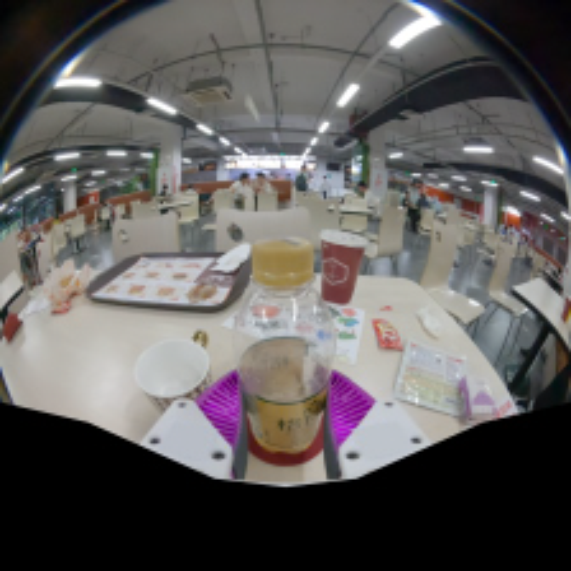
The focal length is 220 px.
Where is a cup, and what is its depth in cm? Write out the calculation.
Location: (342, 253)
Edge pixels: (322, 266), (358, 266)
Size in the image = 358 - 322 = 36 px
Physical size ≈ 6.4 cm
Distance from the camera = focal length · physical size / size in the image = 220 · 6.4 / 36 = 39.1 cm
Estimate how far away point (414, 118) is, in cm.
353.2
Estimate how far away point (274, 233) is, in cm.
77.3
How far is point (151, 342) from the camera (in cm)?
28.4
